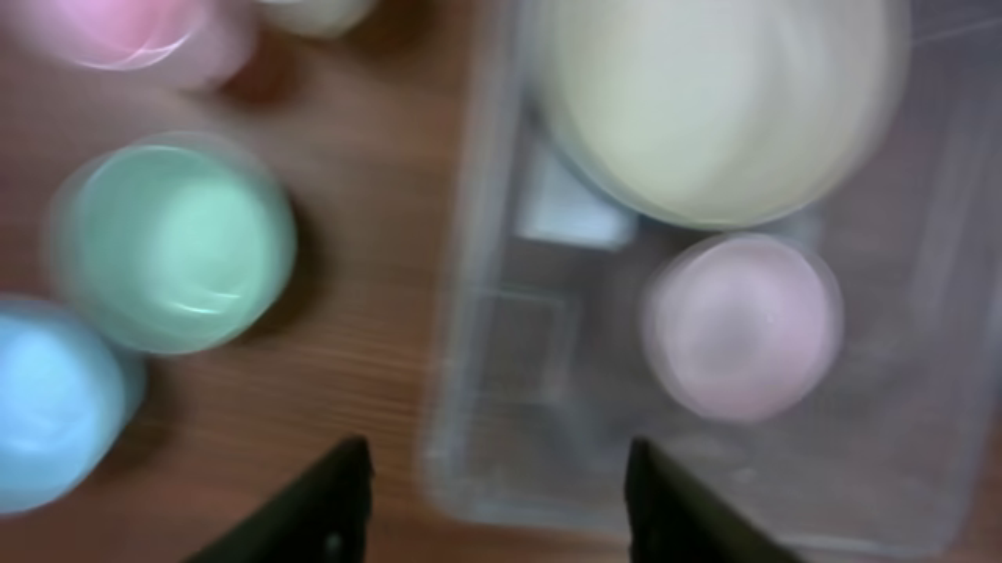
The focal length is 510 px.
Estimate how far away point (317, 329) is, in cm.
34.7
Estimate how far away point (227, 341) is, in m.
0.34
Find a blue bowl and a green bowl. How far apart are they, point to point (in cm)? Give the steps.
Blue bowl: at (47, 399), depth ~ 33.8 cm
Green bowl: at (173, 243), depth ~ 33.2 cm
Offset across the image ~ 13.7 cm
Depth offset = 33.8 - 33.2 = 0.6 cm
Distance = sqrt(offset across the image**2 + depth offset**2) = sqrt(13.7**2 + 0.6**2) = 13.7 cm
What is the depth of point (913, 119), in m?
0.36
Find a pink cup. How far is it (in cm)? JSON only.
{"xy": [118, 24], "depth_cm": 26.5}
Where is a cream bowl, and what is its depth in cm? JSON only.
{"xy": [720, 102], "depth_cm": 32.7}
